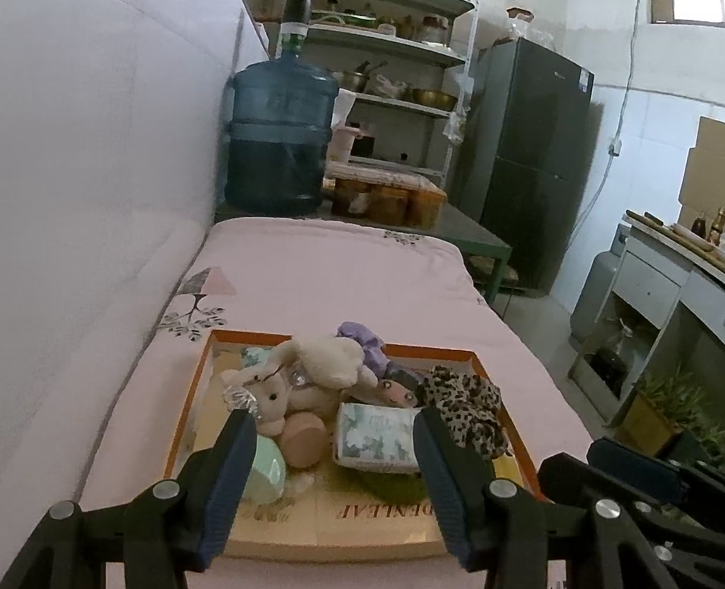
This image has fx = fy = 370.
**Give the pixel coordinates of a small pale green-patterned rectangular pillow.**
(378, 434)

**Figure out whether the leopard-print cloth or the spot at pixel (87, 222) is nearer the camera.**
the spot at pixel (87, 222)

